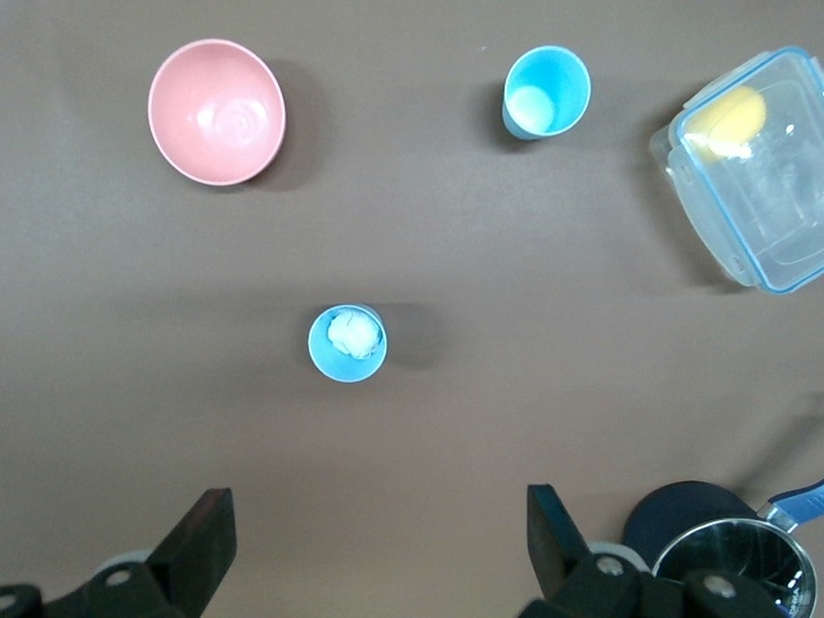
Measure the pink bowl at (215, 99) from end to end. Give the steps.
Physical size ≈ 13.6 cm
Edges: (216, 40), (216, 184)
Size in the image = 184 - 40 = 144 px
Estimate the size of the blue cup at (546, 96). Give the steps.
Physical size ≈ 9.3 cm
Edges: (546, 46), (546, 137)
Size in the image = 137 - 46 = 91 px
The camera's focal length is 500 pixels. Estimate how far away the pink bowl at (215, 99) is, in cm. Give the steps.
Distance from the camera = focal length · physical size / size in the image = 500 · 13.6 / 144 = 47.2 cm
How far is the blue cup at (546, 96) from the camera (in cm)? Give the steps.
Distance from the camera = focal length · physical size / size in the image = 500 · 9.3 / 91 = 51.1 cm
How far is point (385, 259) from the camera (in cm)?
55.2
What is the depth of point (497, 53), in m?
0.52
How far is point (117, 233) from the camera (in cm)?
55.5
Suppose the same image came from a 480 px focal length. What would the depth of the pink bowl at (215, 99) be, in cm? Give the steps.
Distance from the camera = focal length · physical size / size in the image = 480 · 13.6 / 144 = 45.3 cm
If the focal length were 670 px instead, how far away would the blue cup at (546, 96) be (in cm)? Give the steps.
Distance from the camera = focal length · physical size / size in the image = 670 · 9.3 / 91 = 68.5 cm
